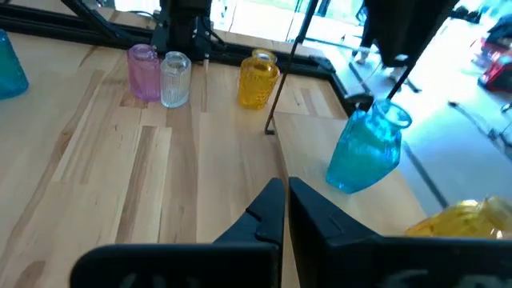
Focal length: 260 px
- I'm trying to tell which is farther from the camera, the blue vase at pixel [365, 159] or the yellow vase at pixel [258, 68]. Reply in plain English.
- The yellow vase, by depth.
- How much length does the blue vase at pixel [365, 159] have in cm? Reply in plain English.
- Maybe 13.1 centimeters.
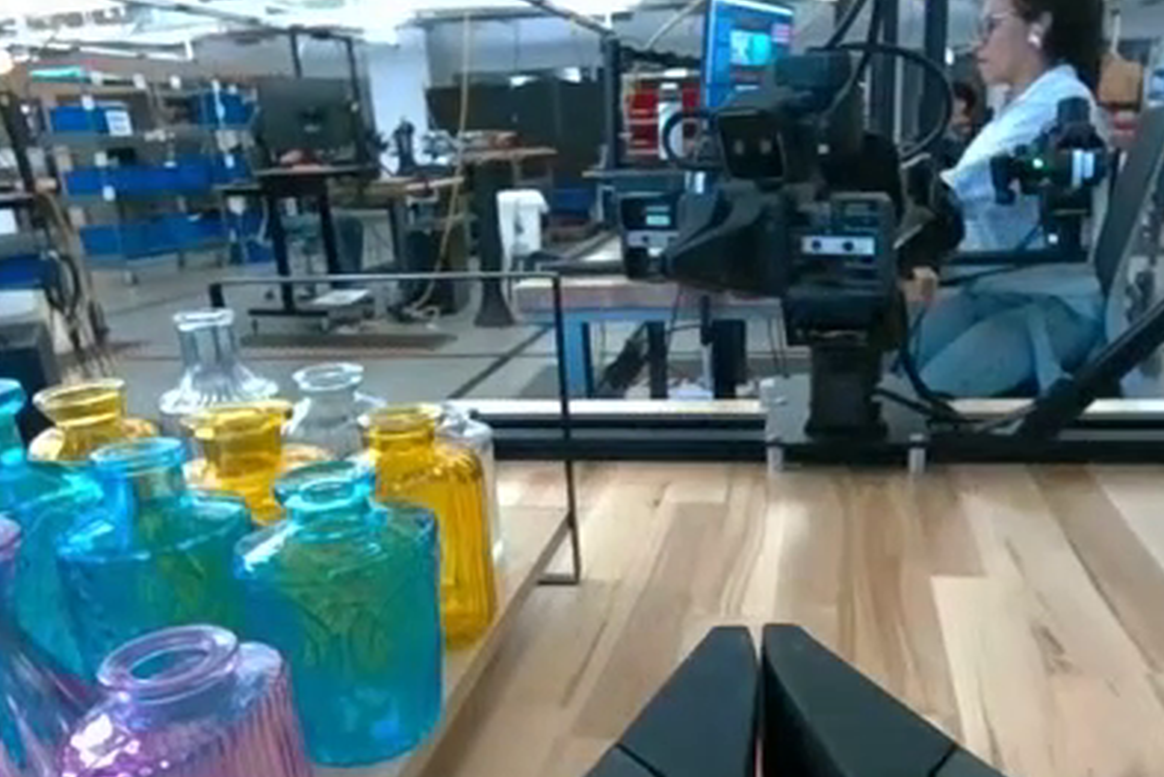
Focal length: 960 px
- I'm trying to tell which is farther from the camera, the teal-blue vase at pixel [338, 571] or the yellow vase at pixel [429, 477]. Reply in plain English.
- The yellow vase, by depth.
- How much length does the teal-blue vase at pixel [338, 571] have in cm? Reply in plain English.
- Maybe 10.3 centimeters.
